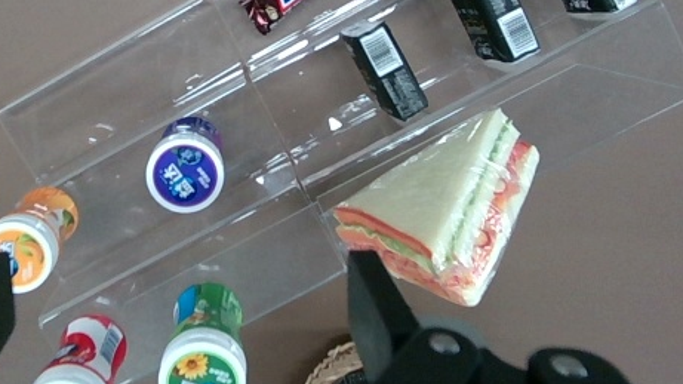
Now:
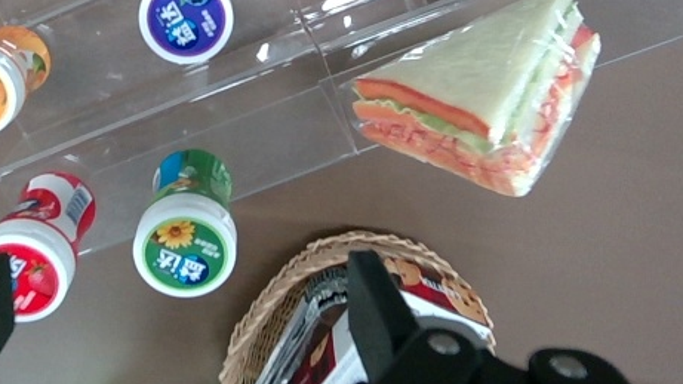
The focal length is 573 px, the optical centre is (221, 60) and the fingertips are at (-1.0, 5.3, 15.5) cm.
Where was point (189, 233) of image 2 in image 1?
[204, 365]
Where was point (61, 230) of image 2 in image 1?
[97, 371]
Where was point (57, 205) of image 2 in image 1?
[92, 347]
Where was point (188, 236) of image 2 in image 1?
[203, 367]
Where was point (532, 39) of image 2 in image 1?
[467, 166]
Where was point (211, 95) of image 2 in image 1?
[214, 235]
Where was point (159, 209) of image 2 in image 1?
[177, 345]
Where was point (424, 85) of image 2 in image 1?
[384, 213]
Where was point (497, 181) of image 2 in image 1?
[452, 294]
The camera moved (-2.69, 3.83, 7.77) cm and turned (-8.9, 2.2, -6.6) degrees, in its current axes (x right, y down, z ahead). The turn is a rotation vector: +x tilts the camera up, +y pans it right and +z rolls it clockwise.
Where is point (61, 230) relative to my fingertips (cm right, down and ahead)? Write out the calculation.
Match in image 1: (97, 371)
Lens distortion: small, but the point shifts too little to triangulate reliably
Estimated depth ≈ 32.4 cm
Right of the camera = (x - centre x) · depth / focal length = (61 - 221) · 32.4 / 573 = -9.0 cm
Down from the camera = (y - centre y) · depth / focal length = (230 - 60) · 32.4 / 573 = 9.6 cm
From the fingertips = (right, down, depth) - fingertips = (-9.0, 9.6, 32.4) - (-1.0, 5.3, 15.5) = (-8.0, 4.3, 16.9) cm
Between the fingers? no
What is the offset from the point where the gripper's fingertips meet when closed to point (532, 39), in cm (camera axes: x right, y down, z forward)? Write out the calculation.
Match in image 1: (467, 166)
Lens distortion: small
Corrected for the turn = (467, 166) rotated by (8.9, -2.2, 6.6) degrees = (429, 100)
Disparity in x = 429 - 532 = -103 px
Pixels from centre = 429 - 221 = 208 px
Depth = (focal length · move right - pixels from centre · move ahead) / disparity = (573 · (-2.69) - 208 · 7.77) / (-103) = (-1541.37 - 1616.16) / (-103) = -3157.53 / (-103) = 30.7 cm
Right of the camera = (x - centre x) · depth / focal length = (532 - 221) · 30.7 / 573 = 16.7 cm
Down from the camera = (y - centre y) · depth / focal length = (39 - 60) · 30.7 / 573 = -1.1 cm
From the fingertips = (right, down, depth) - fingertips = (16.7, -1.1, 30.7) - (-1.0, 5.3, 15.5) = (17.7, -6.4, 15.2) cm
Between the fingers? no
